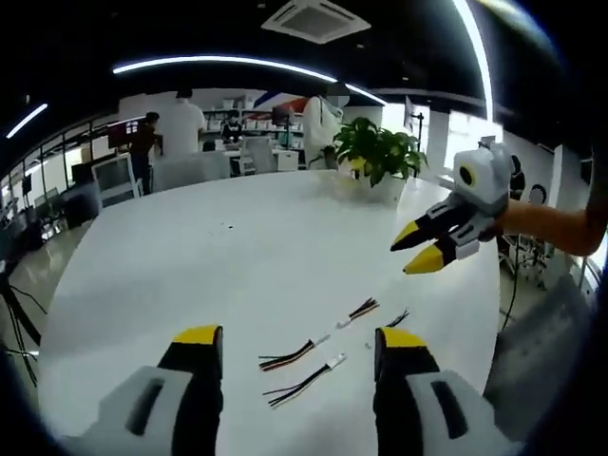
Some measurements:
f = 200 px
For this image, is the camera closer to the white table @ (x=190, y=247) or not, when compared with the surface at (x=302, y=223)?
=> yep
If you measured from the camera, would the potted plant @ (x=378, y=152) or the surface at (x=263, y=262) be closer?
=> the surface at (x=263, y=262)
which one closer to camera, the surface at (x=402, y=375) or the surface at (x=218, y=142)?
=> the surface at (x=402, y=375)
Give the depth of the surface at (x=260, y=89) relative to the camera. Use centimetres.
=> roughly 457.3 centimetres
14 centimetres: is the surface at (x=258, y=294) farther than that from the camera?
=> yep
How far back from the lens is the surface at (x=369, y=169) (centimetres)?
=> roughly 65.6 centimetres
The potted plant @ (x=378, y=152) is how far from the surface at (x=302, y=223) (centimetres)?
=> roughly 40.4 centimetres
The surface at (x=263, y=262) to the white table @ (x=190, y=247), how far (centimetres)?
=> roughly 17.6 centimetres
